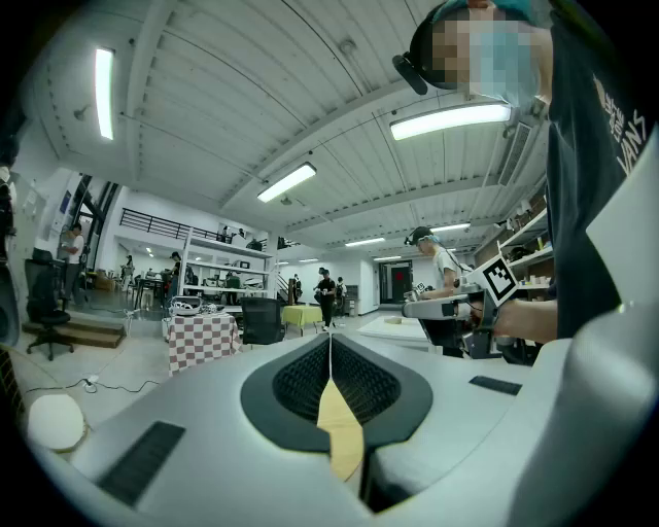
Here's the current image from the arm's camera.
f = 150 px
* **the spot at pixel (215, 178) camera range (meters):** 2.29
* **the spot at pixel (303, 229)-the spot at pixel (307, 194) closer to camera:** spot at pixel (307, 194)
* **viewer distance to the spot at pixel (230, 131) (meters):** 1.44
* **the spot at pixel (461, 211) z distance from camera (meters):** 3.17
